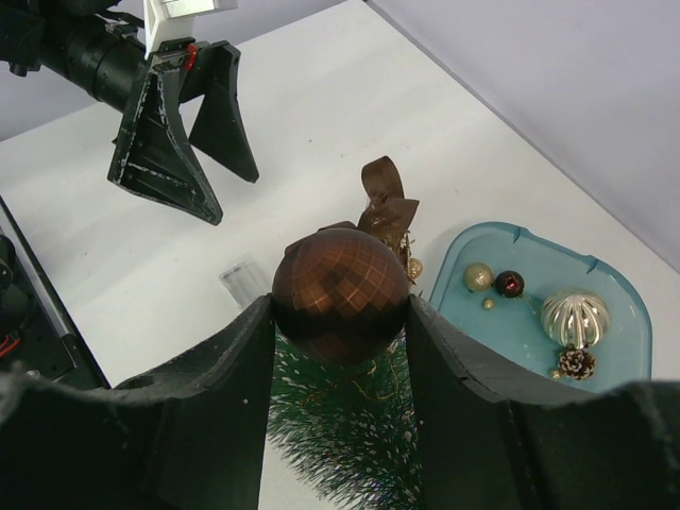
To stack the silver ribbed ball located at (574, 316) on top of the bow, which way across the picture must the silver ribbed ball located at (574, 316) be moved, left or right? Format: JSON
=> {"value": "left"}
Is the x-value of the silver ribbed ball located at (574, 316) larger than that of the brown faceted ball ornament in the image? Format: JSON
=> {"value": "yes"}
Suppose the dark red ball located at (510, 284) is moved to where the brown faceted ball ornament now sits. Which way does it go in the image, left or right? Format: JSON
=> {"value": "left"}
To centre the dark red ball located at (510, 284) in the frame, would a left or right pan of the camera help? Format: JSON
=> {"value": "right"}
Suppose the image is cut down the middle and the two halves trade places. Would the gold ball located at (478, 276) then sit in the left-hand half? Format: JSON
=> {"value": "yes"}
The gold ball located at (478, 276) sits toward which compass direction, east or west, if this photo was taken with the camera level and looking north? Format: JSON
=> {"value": "east"}
